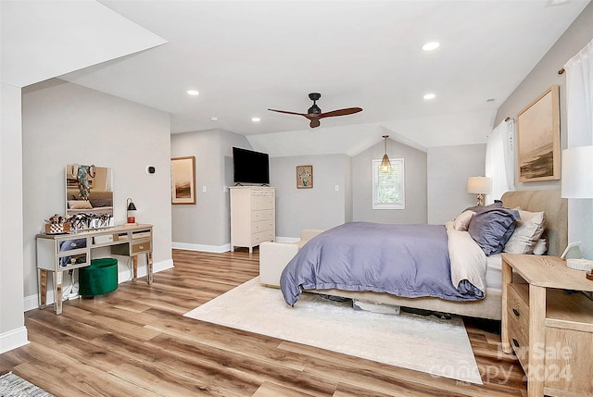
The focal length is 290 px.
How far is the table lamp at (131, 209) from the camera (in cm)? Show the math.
Endpoints: (131, 198), (131, 223)
Real size ≈ 34.9 cm
Size in pixels = 223 - 198 = 25 px
Depth = focal length × real size / size in pixels = 290 × 34.9 / 25 = 404.8 cm
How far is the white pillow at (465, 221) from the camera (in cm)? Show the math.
Endpoints: (469, 209), (458, 230)
Real size ≈ 25.6 cm
Size in pixels = √((469 - 458)² + (230 - 209)²) = 24 px
Depth = focal length × real size / size in pixels = 290 × 25.6 / 24 = 309.3 cm
